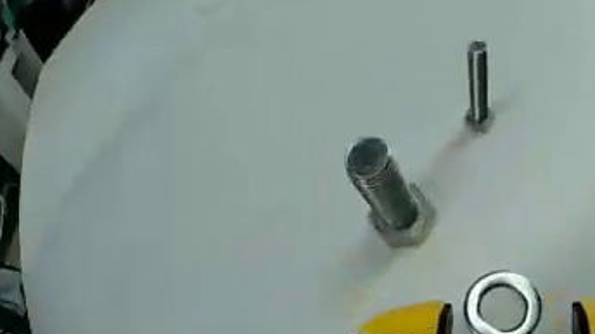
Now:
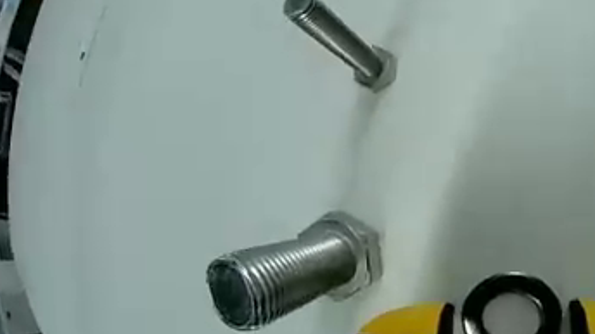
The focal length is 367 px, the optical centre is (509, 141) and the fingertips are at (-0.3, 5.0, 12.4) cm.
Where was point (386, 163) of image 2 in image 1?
[462, 177]
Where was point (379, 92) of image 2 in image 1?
[476, 134]
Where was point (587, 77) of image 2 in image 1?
out of view
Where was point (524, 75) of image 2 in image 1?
[570, 159]
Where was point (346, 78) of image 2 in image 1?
[462, 112]
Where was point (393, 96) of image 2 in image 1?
[484, 140]
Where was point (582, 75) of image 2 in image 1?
out of view
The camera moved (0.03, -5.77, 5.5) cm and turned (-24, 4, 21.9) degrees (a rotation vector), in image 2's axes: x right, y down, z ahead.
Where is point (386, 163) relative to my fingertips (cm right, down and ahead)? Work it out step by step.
In image 1: (462, 177)
Lens distortion: small
Corrected for the turn = (462, 177) rotated by (24, -4, -21.9) degrees = (421, 44)
Shift in y = 44 − 163 = -119 px
Pixels from centre = 44 − 141 = -97 px
Depth = (focal length × move down − pixels from centre × move ahead) / shift = (367 × (-5.77) − (-97) × 5.5) / (-119) = (-2117.59 − (-533.5)) / (-119) = -1584.09 / (-119) = 13.3 cm
Right of the camera ≈ -4.7 cm
Down from the camera ≈ 0.8 cm
From the fingertips = (right, down, depth) − fingertips = (-4.7, 0.8, 13.3) − (-0.3, 5.0, 12.4) = (-4.4, -4.2, 0.9) cm
Is that point where the fingertips would close? no
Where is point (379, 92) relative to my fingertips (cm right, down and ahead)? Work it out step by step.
In image 1: (476, 134)
Lens distortion: small
Corrected for the turn = (476, 134) rotated by (24, -4, -21.9) degrees = (414, -7)
Shift in y = -7 − 92 = -99 px
Pixels from centre = -7 − 141 = -148 px
Depth = (focal length × move down − pixels from centre × move ahead) / shift = (367 × (-5.77) − (-148) × 5.5) / (-99) = (-2117.59 − (-814)) / (-99) = -1303.59 / (-99) = 13.2 cm
Right of the camera ≈ -4.9 cm
Down from the camera ≈ -1.9 cm
From the fingertips = (right, down, depth) − fingertips = (-4.9, -1.9, 13.2) − (-0.3, 5.0, 12.4) = (-4.6, -6.9, 0.8) cm
Is that point where the fingertips would close? no
